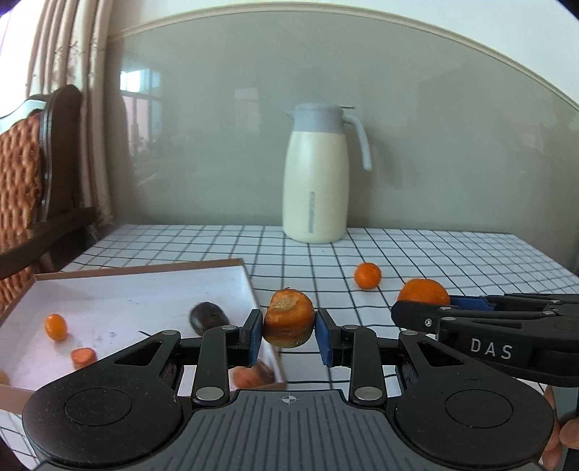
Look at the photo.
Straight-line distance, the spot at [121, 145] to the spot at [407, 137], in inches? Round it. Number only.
29

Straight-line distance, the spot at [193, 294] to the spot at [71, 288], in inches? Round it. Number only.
7

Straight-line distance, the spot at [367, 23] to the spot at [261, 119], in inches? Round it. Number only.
15

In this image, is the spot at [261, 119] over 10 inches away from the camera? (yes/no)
yes

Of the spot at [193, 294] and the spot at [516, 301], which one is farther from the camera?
spot at [193, 294]

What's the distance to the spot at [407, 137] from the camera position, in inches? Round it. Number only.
23

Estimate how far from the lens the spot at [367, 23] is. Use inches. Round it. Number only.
18

